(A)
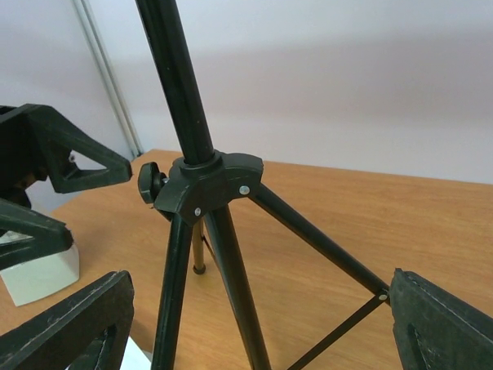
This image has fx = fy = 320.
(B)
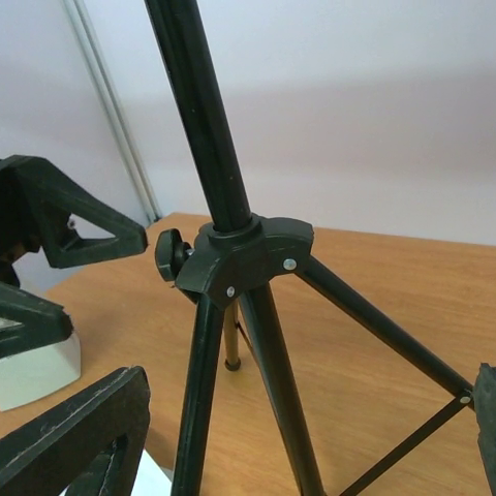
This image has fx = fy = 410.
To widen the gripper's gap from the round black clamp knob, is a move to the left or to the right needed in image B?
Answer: Right.
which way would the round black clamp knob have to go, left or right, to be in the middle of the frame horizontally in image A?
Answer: Right.
